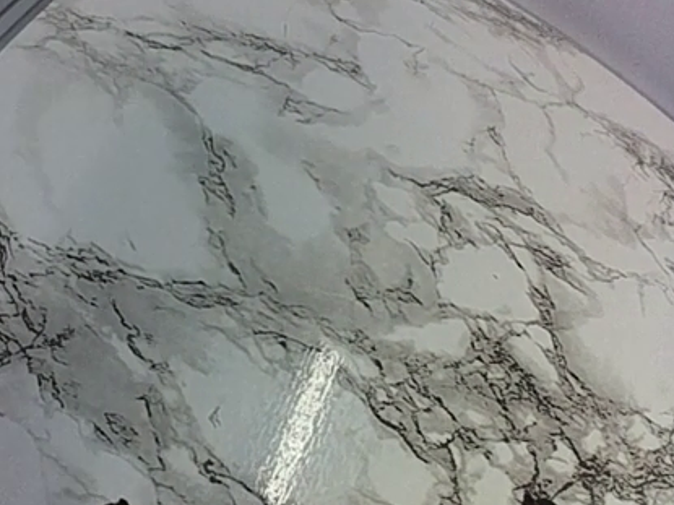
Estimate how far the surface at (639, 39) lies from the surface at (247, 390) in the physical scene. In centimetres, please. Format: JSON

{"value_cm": 40.7}

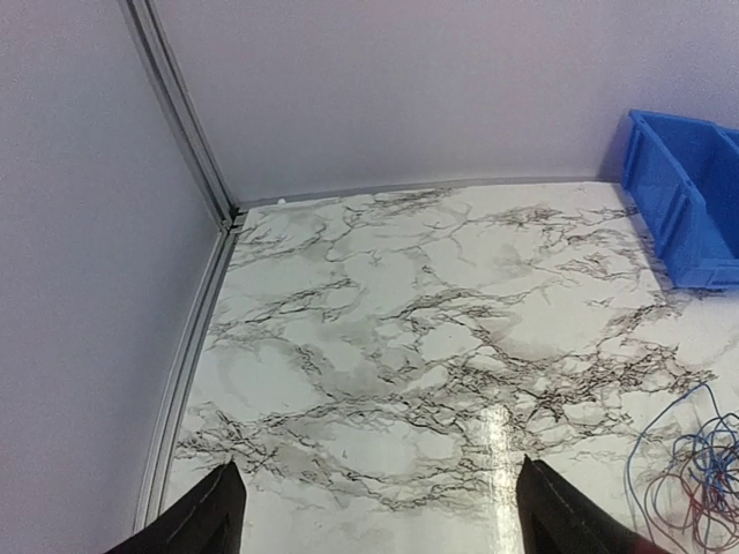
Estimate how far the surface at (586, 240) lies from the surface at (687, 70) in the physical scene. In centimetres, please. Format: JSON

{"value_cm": 30.5}

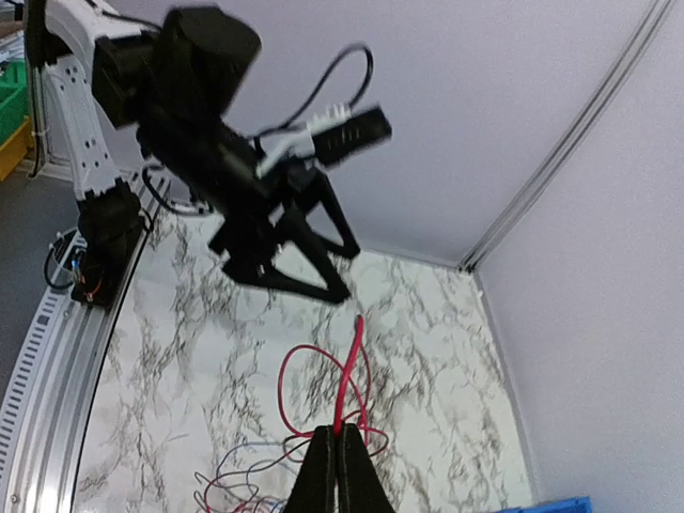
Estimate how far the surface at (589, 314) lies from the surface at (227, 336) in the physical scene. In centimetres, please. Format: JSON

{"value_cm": 60.7}

